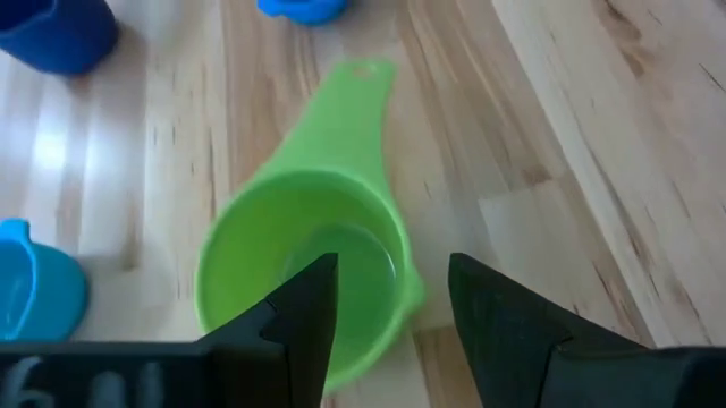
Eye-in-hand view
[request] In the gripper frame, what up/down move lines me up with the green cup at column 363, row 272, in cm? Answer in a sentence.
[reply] The up/down offset of the green cup at column 363, row 272 from the tool axis, in the gripper frame, is 3.0 centimetres down.
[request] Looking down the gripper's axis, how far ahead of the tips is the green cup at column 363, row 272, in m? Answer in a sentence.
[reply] The forward distance from the fingertips along the tool axis to the green cup at column 363, row 272 is 0.051 metres.
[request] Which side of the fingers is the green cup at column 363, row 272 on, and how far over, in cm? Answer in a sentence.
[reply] Seen from the wrist camera, the green cup at column 363, row 272 is offset from the fingertips by 1.1 centimetres to the left.
